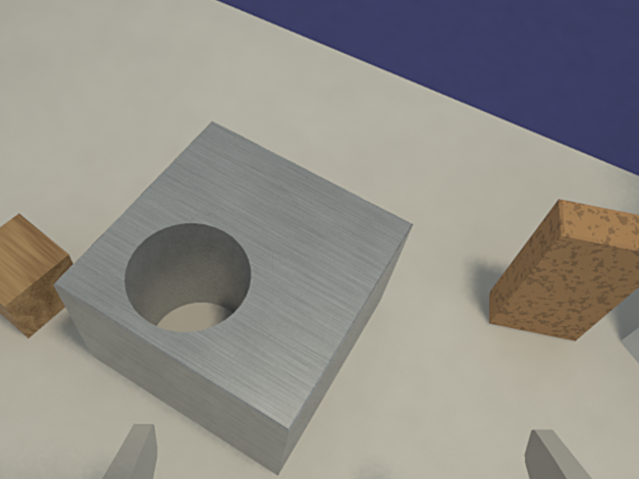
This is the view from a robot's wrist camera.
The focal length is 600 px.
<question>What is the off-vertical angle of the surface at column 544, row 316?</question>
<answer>0 deg</answer>
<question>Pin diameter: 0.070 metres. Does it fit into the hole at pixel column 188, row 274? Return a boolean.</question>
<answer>False</answer>
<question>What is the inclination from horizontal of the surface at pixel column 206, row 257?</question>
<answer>90 deg</answer>
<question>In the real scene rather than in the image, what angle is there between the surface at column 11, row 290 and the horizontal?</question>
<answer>0 deg</answer>
